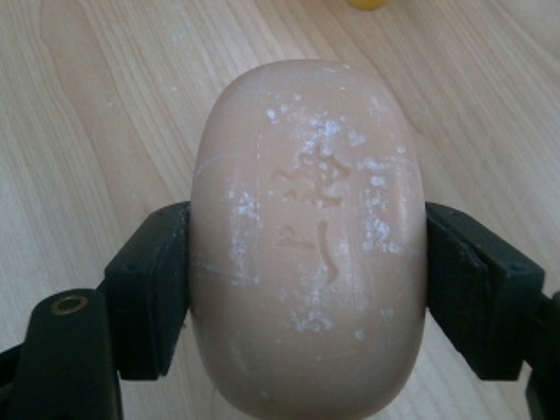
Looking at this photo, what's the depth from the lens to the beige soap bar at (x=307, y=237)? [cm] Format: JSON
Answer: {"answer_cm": 7.2}
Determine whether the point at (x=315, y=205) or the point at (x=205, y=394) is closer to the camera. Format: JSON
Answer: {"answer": "point at (x=315, y=205)"}
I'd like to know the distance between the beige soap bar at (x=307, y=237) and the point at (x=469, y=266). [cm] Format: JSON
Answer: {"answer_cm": 3.2}
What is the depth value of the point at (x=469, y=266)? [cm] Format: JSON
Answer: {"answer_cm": 7.3}
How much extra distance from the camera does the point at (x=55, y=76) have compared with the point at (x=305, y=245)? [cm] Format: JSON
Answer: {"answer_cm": 9.8}
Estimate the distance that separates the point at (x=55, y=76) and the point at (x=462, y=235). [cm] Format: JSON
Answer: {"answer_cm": 17.9}
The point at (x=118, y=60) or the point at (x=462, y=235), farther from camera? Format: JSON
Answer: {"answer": "point at (x=118, y=60)"}
